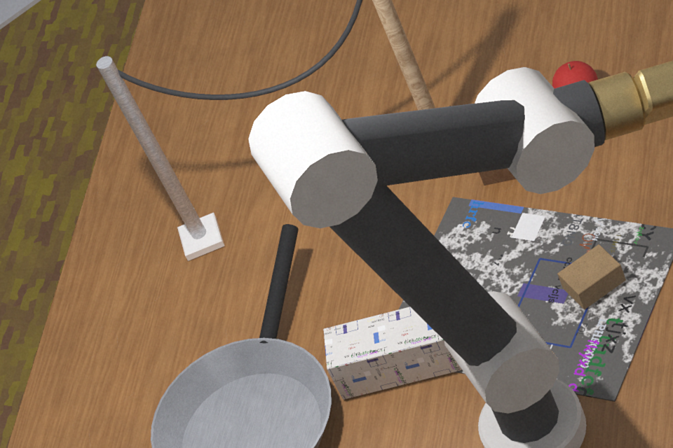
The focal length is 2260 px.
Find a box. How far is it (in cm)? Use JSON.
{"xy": [385, 353], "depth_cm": 279.4}
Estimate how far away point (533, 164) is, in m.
2.43
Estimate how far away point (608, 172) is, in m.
2.96
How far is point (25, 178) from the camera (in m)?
4.35
